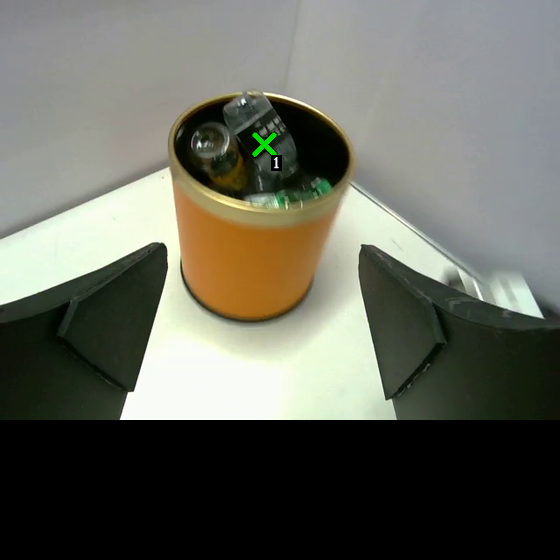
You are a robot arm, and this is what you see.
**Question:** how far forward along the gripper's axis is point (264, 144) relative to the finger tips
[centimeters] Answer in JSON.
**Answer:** {"result_cm": 24.8}

